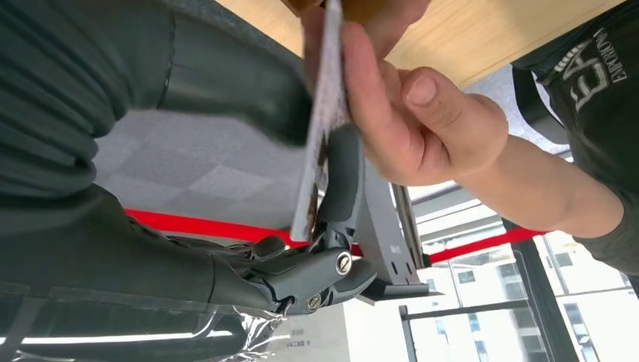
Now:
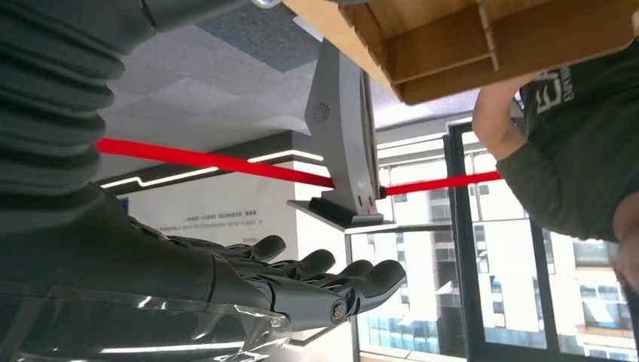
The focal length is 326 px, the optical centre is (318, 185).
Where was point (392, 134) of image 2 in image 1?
[436, 203]
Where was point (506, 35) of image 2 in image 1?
out of view
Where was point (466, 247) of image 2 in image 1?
[555, 327]
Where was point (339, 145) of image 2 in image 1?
[362, 203]
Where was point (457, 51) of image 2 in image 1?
out of view
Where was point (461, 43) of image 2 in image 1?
out of view
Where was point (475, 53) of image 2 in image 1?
out of view
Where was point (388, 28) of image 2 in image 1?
out of view
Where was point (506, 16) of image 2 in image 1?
out of view
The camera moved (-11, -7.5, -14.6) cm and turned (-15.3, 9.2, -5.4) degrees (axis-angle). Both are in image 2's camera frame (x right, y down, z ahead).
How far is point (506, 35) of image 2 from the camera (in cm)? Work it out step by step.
In image 1: out of view, so can't triangulate
Depth ≈ 30.2 cm
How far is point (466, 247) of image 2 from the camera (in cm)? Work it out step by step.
In image 1: (555, 327)
Lens distortion: small
With the camera's turn undone = (555, 327) rotated by (15.3, -9.2, 5.4) degrees = (461, 240)
Parallax in y = 240 − 247 = -7 px, too small to triangulate
Depth ≈ 296.2 cm
